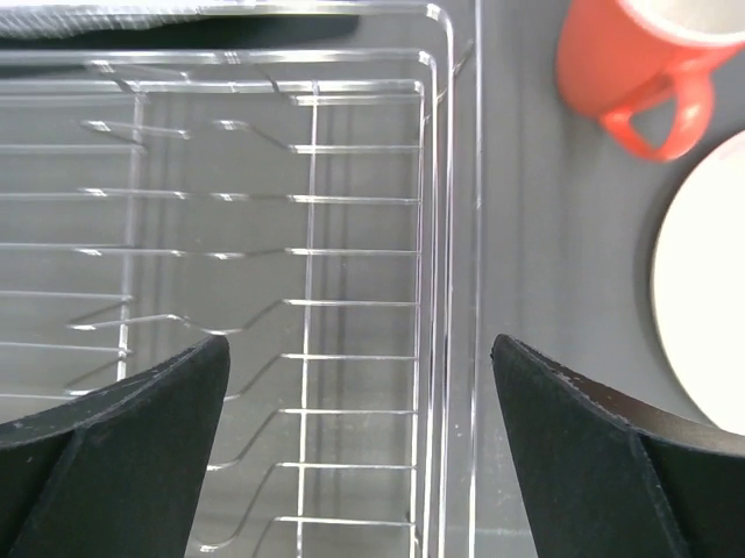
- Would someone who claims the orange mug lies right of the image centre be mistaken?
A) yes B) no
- B
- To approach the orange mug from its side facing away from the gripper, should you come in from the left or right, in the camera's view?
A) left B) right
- B
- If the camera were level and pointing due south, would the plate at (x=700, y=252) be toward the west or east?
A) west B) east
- A
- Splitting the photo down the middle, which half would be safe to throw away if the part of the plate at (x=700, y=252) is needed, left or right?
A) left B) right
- A
